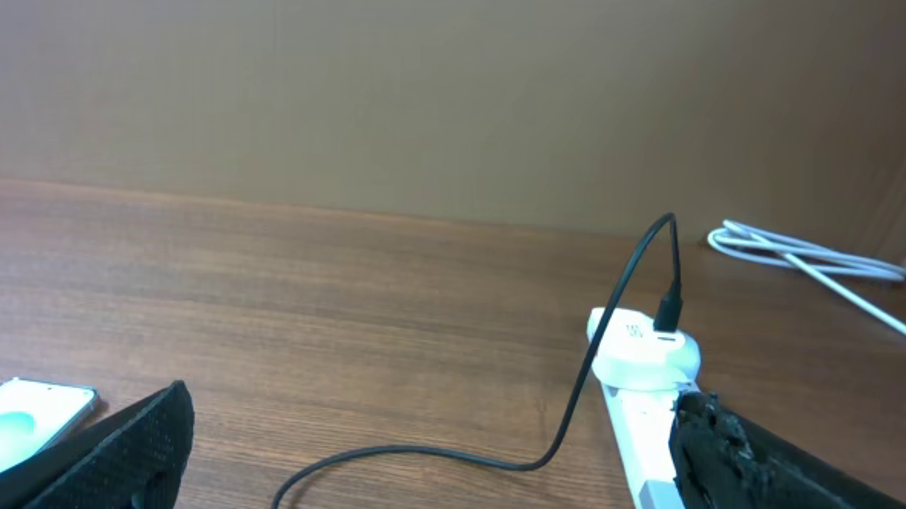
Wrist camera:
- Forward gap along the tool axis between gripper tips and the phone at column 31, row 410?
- ~0.162 meters
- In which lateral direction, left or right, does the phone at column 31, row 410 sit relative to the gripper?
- left
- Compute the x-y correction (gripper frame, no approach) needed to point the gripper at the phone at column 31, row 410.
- left by 0.255 meters, then down by 0.160 meters
